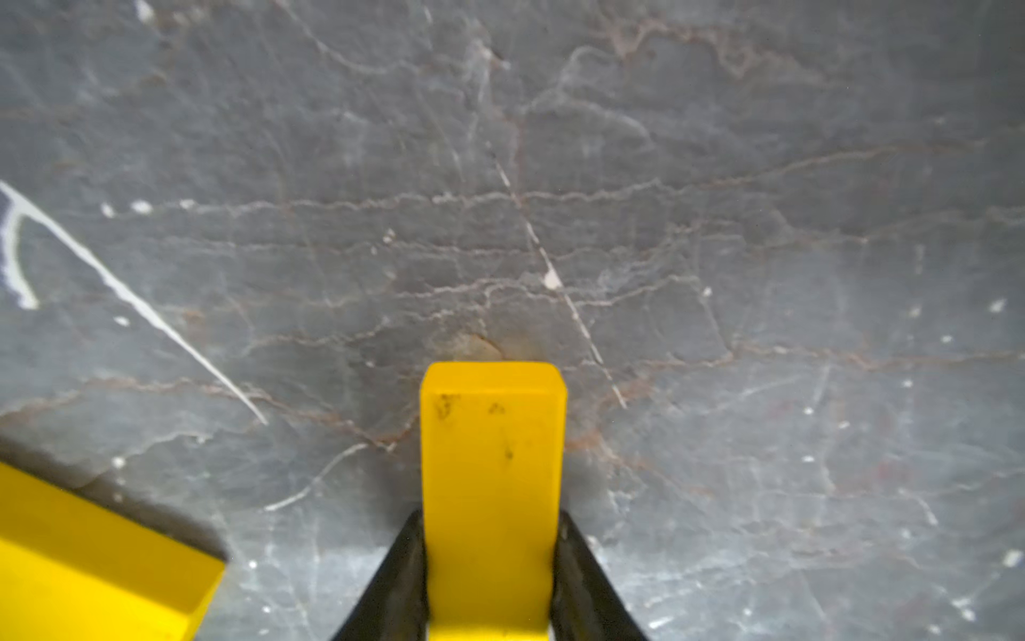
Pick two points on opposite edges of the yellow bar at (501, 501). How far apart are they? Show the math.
True size ~ 2.8 cm
Opposite edges: (424, 501), (558, 501)
Apparent size = 558 - 424 = 134 px
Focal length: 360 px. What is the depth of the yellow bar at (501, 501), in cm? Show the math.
Distance from the camera = focal length * true size / apparent size = 360 * 2.8 / 134 = 7.5 cm
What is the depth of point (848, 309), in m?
0.085
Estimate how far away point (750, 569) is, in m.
0.102
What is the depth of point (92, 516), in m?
0.088
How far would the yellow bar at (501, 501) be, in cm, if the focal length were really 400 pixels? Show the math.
Distance from the camera = focal length * true size / apparent size = 400 * 2.8 / 134 = 8.4 cm
